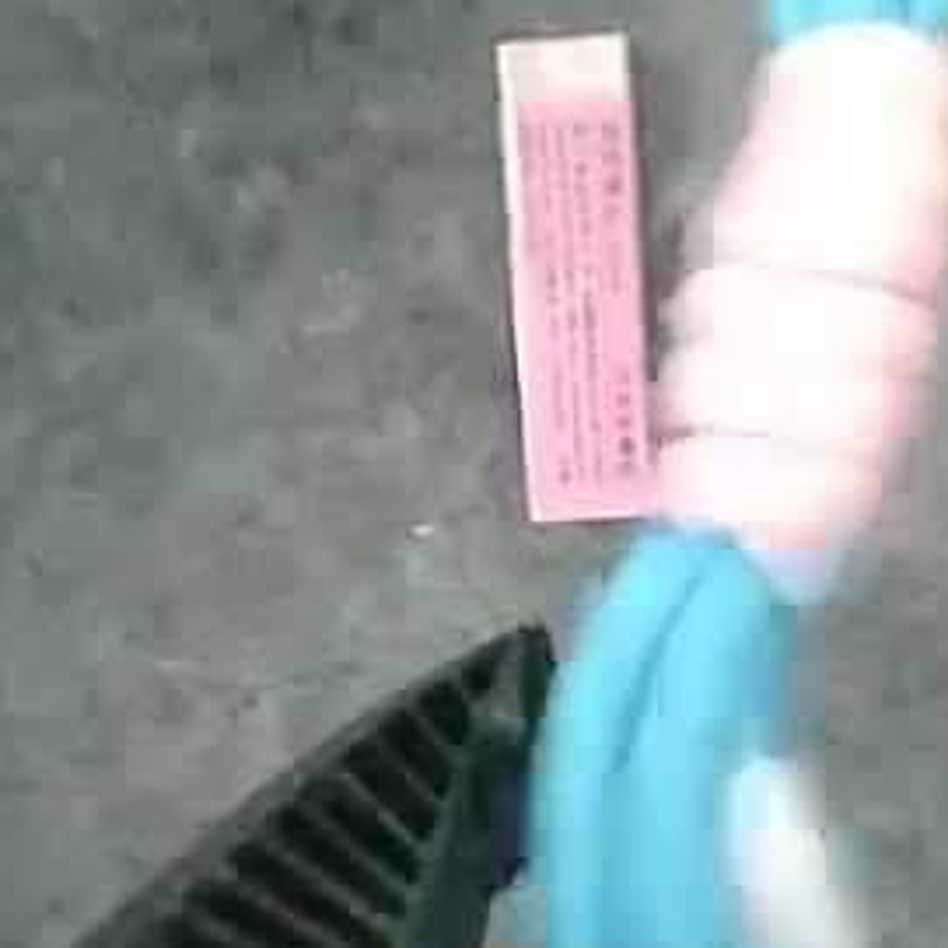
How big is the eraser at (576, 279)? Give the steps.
Real size ≈ 5.9 cm
Edge pixels: (563, 35), (590, 517)
Size in the image = √((590 - 563)² + (517 - 35)²) = 483 px
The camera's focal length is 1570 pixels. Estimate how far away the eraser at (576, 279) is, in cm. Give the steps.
Distance from the camera = focal length · real size / size in the image = 1570 · 5.9 / 483 = 19.2 cm
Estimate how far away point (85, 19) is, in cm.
19.7
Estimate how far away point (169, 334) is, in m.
0.204
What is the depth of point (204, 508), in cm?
20.8
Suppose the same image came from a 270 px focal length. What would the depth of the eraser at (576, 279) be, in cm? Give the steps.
Distance from the camera = focal length · real size / size in the image = 270 · 5.9 / 483 = 3.3 cm
